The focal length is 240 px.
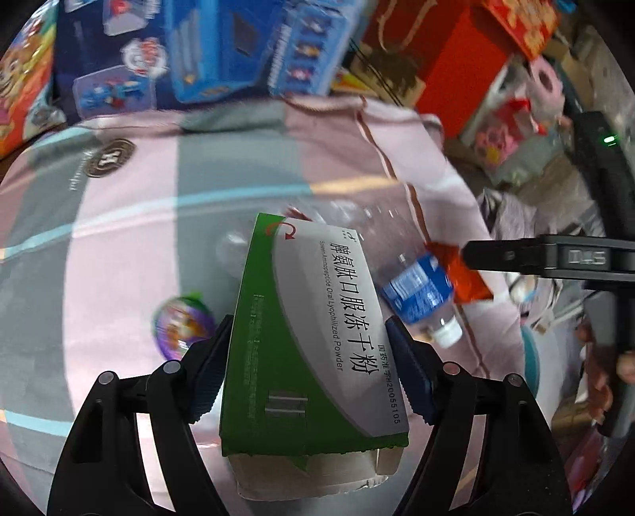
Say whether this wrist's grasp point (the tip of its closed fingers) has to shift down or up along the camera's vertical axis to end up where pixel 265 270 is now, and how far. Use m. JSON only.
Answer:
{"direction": "up", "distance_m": 0.028}

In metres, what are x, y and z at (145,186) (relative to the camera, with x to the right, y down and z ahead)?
(-0.189, -0.081, 0.224)

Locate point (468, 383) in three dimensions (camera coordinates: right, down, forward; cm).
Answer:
(5.3, 4.2, 6.0)

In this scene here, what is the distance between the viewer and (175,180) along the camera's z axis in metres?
0.239

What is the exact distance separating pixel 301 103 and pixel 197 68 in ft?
0.526

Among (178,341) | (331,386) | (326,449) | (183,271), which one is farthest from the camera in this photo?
(183,271)

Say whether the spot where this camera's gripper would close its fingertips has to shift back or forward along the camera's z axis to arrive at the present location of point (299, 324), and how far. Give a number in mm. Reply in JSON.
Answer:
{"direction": "back", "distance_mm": 29}

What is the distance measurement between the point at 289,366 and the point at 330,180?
0.846 feet

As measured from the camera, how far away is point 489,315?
273mm

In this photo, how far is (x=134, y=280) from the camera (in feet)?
0.580

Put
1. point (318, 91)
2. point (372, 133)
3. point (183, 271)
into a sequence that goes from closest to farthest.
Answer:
point (183, 271), point (318, 91), point (372, 133)

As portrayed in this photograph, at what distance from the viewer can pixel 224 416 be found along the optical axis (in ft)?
0.206

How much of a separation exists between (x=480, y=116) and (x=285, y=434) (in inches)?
29.34

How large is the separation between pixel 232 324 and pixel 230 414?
4.2cm

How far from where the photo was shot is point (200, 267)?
203 mm

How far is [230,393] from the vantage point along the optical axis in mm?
71

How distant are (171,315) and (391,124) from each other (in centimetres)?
41.8

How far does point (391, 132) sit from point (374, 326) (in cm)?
36.6

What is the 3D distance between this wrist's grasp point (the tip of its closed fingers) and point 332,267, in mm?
32

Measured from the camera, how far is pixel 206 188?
0.245m

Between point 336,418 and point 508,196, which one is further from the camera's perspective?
point 508,196

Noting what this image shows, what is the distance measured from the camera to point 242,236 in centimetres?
23.0

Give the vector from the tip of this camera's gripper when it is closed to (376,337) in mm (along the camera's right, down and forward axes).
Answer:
(30, 1, -27)

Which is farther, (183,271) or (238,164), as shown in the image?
(238,164)

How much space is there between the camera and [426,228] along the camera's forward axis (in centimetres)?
30.7

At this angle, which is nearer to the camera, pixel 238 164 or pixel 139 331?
pixel 139 331

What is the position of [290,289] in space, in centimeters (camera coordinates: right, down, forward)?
(-0.9, 1.5, 11.5)
